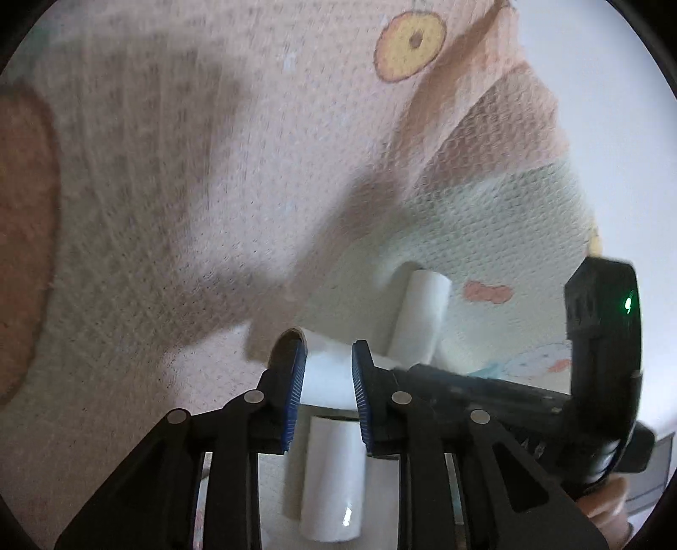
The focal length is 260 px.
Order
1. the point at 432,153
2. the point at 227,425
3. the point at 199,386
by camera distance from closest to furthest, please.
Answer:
the point at 227,425 → the point at 199,386 → the point at 432,153

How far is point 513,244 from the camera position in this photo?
0.20 metres

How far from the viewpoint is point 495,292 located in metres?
0.24

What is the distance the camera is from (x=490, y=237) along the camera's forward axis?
202 millimetres

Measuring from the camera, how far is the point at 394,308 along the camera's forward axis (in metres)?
0.23

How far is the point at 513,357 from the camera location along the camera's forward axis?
28.6 cm

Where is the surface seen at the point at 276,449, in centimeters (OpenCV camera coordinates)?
(-1.7, 4.8, 6.4)

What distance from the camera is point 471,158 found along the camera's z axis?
0.17m

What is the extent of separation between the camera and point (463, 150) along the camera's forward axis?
16.3cm

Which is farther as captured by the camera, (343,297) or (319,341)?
(343,297)

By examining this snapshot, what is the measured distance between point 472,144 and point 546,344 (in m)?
0.28

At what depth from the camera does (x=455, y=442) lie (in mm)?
63

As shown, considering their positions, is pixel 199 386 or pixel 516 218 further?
pixel 516 218

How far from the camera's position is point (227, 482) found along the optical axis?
0.04m

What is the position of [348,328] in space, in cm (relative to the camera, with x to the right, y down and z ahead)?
(1.1, 3.4, 19.9)

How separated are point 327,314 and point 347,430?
0.275ft

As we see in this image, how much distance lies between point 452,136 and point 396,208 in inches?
3.09

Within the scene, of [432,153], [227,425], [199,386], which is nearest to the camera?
[227,425]

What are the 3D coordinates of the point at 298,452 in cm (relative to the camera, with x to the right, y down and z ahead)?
(-2.4, 11.3, 14.8)

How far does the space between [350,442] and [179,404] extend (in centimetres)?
10.8

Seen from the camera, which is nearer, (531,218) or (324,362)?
(324,362)

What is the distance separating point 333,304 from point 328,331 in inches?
0.81

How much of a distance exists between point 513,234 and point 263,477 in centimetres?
27.5
